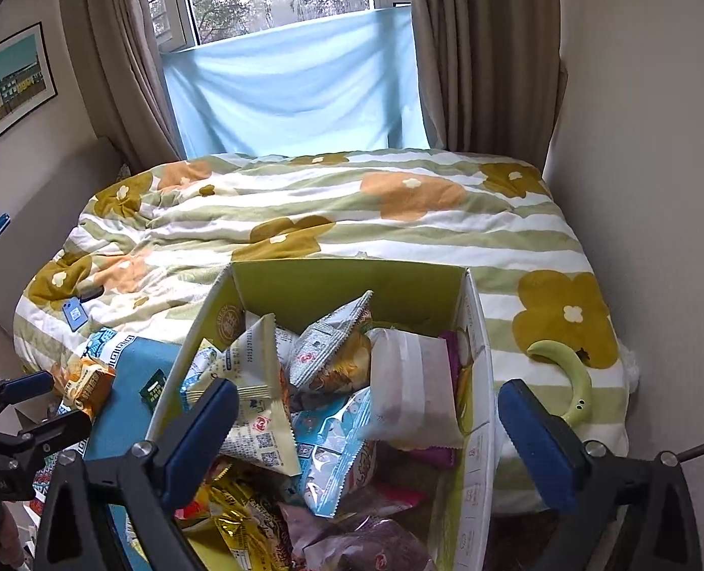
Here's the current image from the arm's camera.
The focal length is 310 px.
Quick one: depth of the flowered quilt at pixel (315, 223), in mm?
around 809 mm

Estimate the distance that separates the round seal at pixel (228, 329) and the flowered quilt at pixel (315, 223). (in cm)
around 55.4 cm

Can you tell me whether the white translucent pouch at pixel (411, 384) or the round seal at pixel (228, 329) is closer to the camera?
the white translucent pouch

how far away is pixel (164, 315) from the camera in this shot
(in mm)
around 683 mm

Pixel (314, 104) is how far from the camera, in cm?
around 117.4 cm

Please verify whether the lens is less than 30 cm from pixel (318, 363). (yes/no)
yes

